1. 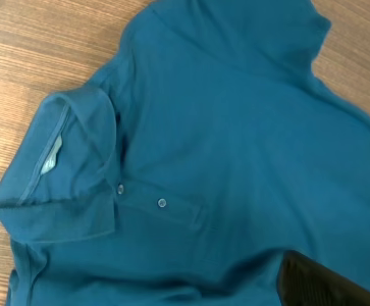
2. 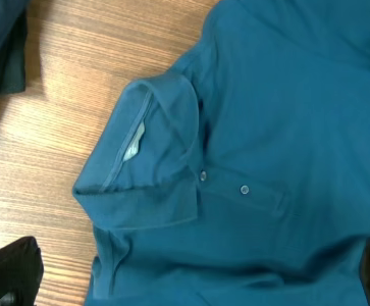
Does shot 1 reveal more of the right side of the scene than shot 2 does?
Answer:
Yes.
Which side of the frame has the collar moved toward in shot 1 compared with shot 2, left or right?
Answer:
Left.
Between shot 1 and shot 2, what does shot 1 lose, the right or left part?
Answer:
Left.
